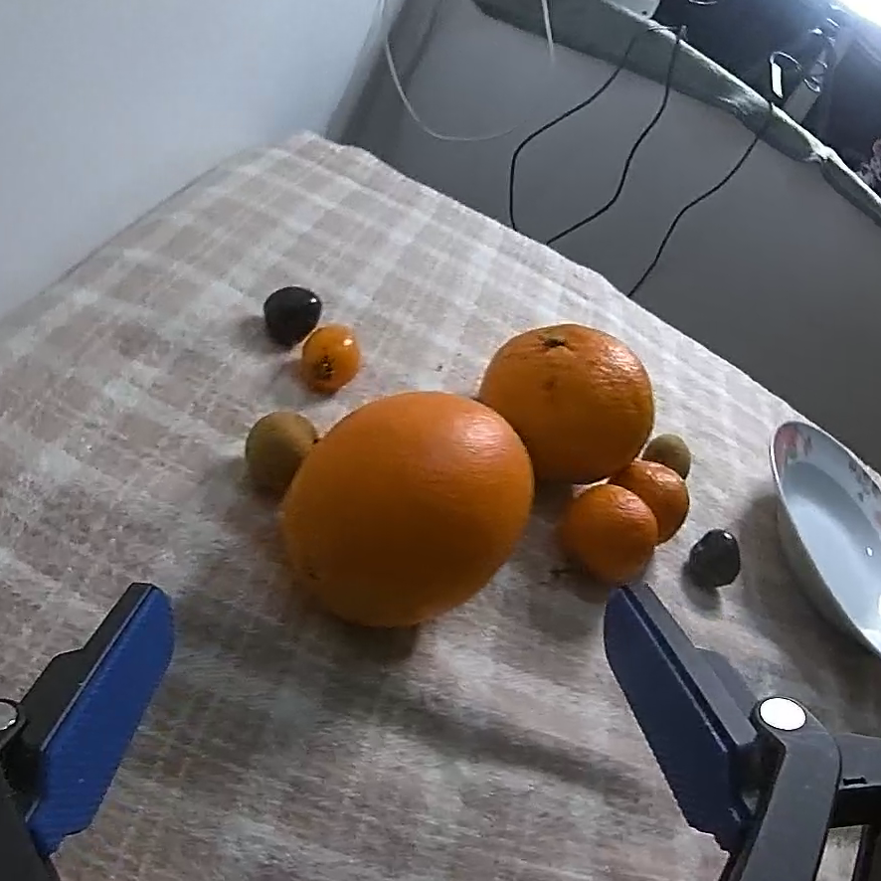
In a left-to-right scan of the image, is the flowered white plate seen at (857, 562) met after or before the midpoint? After
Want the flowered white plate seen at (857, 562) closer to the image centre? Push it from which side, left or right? Right
